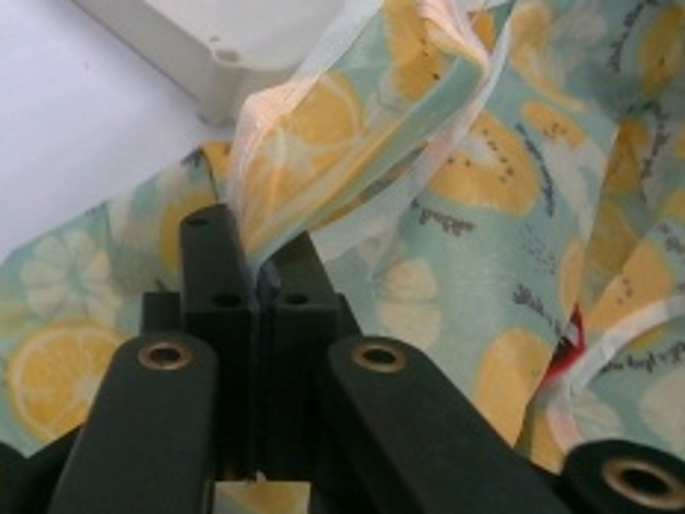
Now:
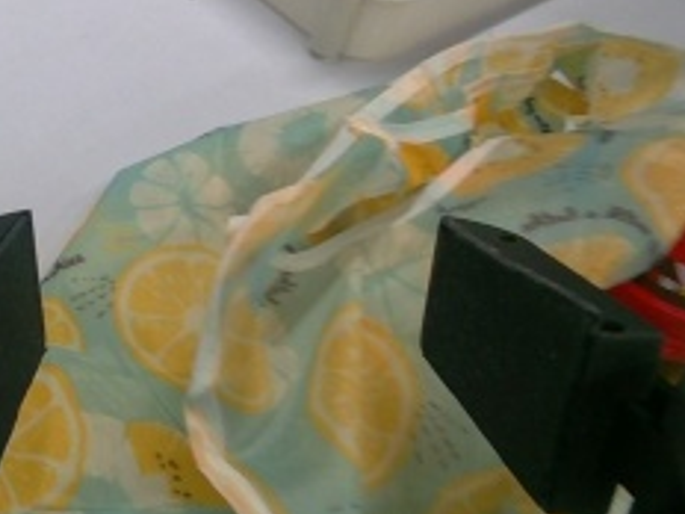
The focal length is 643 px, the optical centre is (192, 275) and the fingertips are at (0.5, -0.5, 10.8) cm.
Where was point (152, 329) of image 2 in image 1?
[44, 402]
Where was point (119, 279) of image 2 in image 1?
[12, 358]
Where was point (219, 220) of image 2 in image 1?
[106, 293]
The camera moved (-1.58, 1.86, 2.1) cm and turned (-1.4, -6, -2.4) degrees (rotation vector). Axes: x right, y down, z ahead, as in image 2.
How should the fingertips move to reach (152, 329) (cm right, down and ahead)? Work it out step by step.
Same point in image 1: (44, 402)
Lens distortion: small
Without the rotation = (44, 402) rotated by (1.4, 6, 2.4) degrees = (109, 379)
Disparity in y = 379 − 329 = 50 px
Pixels from centre = 379 − 275 = 104 px
Depth = (focal length × move down − pixels from centre × move ahead) / disparity = (643 × 1.86 − 104 × 2.1) / 50 = (1195.98 − 218.4) / 50 = 977.58 / 50 = 19.6 cm
Right of the camera = (x − centre x) × depth / focal length = (152 − 192) × 19.6 / 643 = -1.2 cm
Down from the camera = (y − centre y) × depth / focal length = (329 − 275) × 19.6 / 643 = 1.6 cm
From the fingertips = (right, down, depth) − fingertips = (-1.2, 1.6, 19.6) − (0.5, -0.5, 10.8) = (-1.7, 2.1, 8.8) cm
Between the fingers? no
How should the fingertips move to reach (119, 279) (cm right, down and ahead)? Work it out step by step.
Same point in image 1: (12, 358)
Lens distortion: small
Without the rotation = (12, 358) rotated by (1.4, 6, 2.4) degrees = (80, 334)
Disparity in y = 334 − 279 = 55 px
Pixels from centre = 334 − 275 = 59 px
Depth = (focal length × move down − pixels from centre × move ahead) / disparity = (643 × 1.86 − 59 × 2.1) / 55 = (1195.98 − 123.9) / 55 = 1072.08 / 55 = 19.5 cm
Right of the camera = (x − centre x) × depth / focal length = (119 − 192) × 19.5 / 643 = -2.2 cm
Down from the camera = (y − centre y) × depth / focal length = (279 − 275) × 19.5 / 643 = 0.1 cm
From the fingertips = (right, down, depth) − fingertips = (-2.2, 0.1, 19.5) − (0.5, -0.5, 10.8) = (-2.7, 0.6, 8.7) cm
Between the fingers? no
